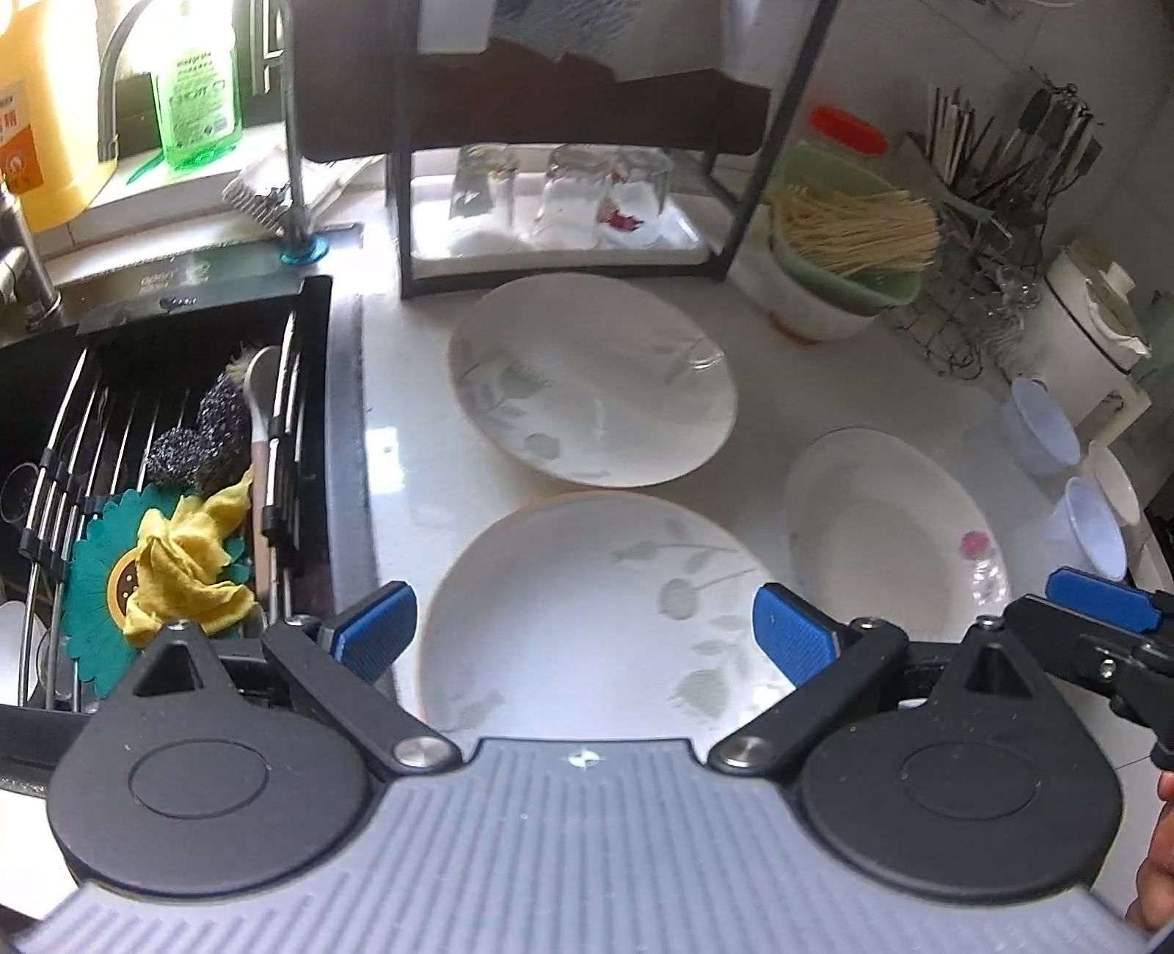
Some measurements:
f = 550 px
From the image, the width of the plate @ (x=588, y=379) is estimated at 18.2cm.
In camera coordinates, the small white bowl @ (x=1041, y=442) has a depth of 40.9cm.
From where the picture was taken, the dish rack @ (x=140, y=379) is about 36.5cm away.
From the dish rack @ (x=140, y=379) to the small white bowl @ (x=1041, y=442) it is 85.1cm.
